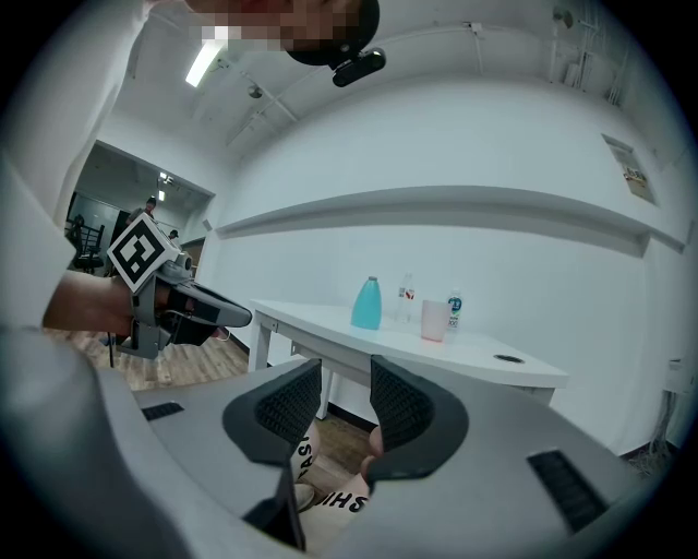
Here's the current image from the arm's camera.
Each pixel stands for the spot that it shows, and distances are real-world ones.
> Please determine how far apart the spot at pixel (473, 352) and the spot at pixel (212, 311) are. No need to be exact.
46 cm
> Tell me if the spot at pixel (473, 352) is farther away than the spot at pixel (239, 256). (yes/no)
no
> What distance separates the spot at pixel (284, 307) from the camera? No need to be exact.
51 cm
